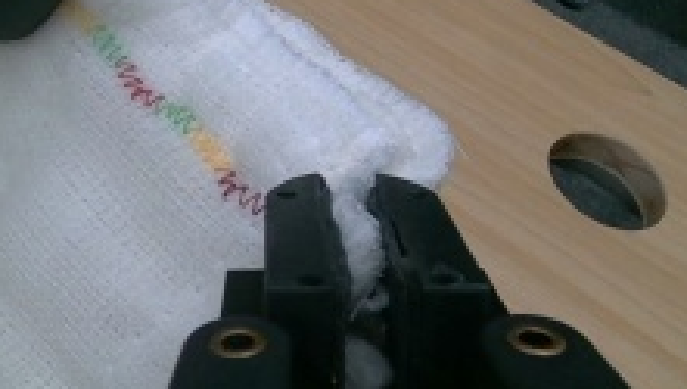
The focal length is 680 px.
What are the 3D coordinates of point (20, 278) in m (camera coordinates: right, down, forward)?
(-0.053, 0.014, 0.106)

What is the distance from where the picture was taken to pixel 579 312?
24.0cm

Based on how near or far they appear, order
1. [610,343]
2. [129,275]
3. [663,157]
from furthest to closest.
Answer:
1. [663,157]
2. [610,343]
3. [129,275]

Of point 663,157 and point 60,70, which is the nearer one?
point 60,70

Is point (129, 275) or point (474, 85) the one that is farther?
point (474, 85)

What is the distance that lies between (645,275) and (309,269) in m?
0.21

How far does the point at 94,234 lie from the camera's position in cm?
10.2

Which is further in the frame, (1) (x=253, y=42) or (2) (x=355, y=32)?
(2) (x=355, y=32)

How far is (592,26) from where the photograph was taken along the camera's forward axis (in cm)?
151.0

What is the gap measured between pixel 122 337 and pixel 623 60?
30.3 cm

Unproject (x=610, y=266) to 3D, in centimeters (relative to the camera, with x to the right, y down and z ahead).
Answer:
(9.7, 2.6, 25.5)

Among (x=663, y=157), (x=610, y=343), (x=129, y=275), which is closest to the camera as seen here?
(x=129, y=275)

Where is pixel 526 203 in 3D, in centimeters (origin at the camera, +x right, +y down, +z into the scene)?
(6.9, 0.3, 26.4)

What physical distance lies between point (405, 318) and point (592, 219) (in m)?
0.21

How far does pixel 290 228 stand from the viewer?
83mm

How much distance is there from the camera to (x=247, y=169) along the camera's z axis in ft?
0.32

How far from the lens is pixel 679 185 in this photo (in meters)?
0.29

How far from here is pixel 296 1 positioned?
306 millimetres

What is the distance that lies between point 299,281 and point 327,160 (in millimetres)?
27

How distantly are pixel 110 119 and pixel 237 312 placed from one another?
4.6 cm

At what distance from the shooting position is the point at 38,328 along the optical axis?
10.4cm

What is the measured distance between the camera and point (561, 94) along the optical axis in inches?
12.15

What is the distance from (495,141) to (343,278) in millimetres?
211
